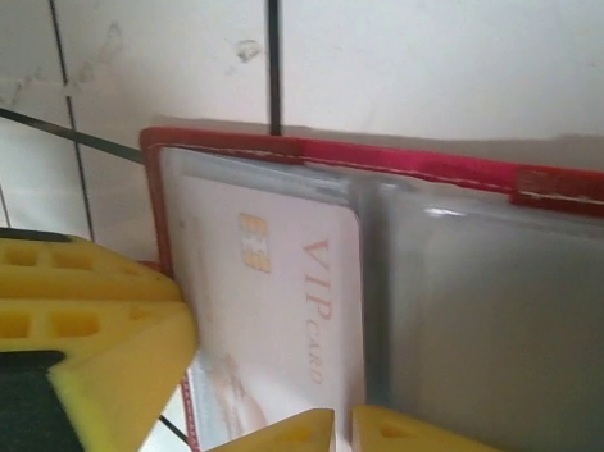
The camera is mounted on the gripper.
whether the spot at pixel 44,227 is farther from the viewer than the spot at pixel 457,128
Yes.
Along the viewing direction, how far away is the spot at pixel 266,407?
12.0 cm.
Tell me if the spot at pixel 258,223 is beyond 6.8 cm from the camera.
Yes.
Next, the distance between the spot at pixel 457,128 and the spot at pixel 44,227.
20.1 cm.
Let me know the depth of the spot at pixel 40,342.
10.2 cm.
